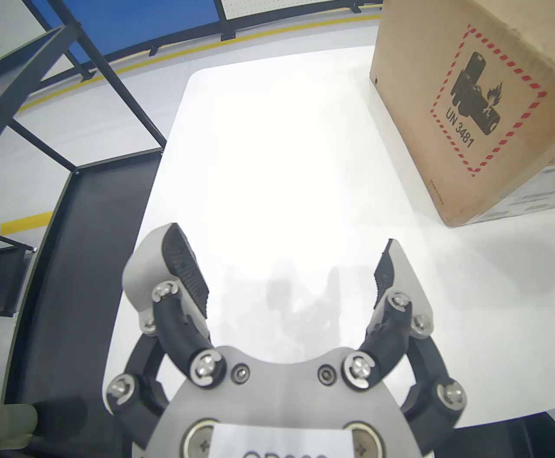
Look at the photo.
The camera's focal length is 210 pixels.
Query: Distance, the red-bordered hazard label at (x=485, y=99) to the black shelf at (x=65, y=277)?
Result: 0.863 m.
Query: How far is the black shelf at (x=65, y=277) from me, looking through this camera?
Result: 0.517 m.
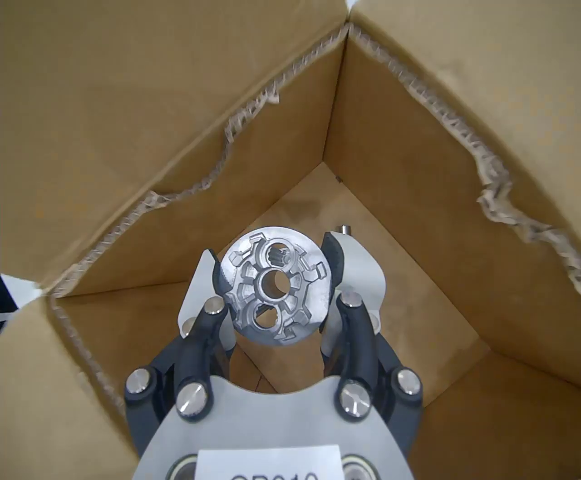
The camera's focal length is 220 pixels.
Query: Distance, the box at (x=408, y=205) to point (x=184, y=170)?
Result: 0.176 m.
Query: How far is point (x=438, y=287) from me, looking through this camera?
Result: 0.244 m.
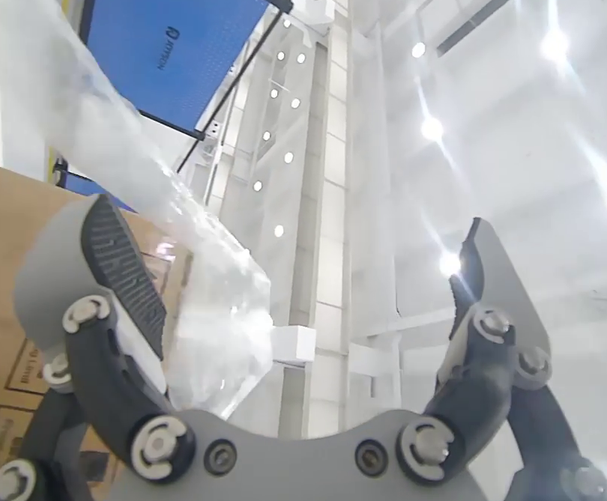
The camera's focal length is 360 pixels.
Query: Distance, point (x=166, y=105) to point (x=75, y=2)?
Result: 0.947 m.
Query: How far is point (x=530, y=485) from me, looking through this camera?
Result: 0.072 m.
